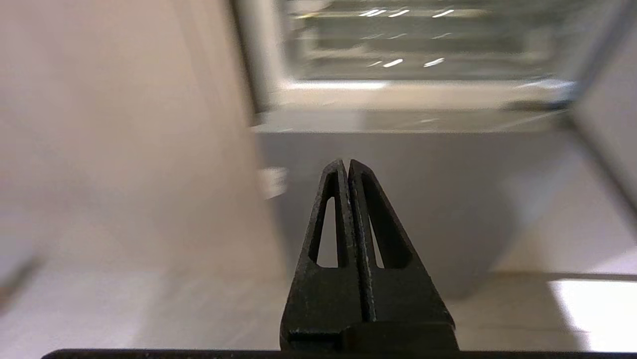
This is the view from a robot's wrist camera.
measured depth of the point at (547,270) (centimetres) ... 110.9
relative depth the point at (17,262) wrt the point at (215,18) (centimetres) ... 73.7
the point at (35,263) distance from lens (centimetres) ... 130.2
the point at (311,21) / the point at (52,284) distance (centimetres) ... 150.9
dist the point at (547,270) to the point at (35,263) (centimetres) ... 197.5
the point at (30,189) depth estimate (centimetres) ... 91.0
the point at (215,18) / the point at (30,189) distance (centimetres) ... 82.7
the point at (52,284) camera depth (centimetres) ... 130.2
